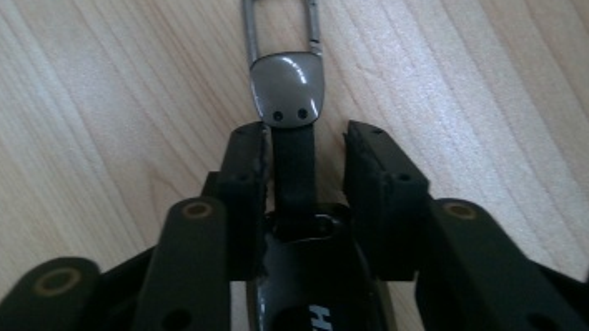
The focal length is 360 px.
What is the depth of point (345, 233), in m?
0.084
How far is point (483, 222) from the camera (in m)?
0.062
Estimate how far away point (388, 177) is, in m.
0.068
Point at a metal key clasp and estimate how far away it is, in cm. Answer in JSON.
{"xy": [287, 77], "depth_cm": 8.7}
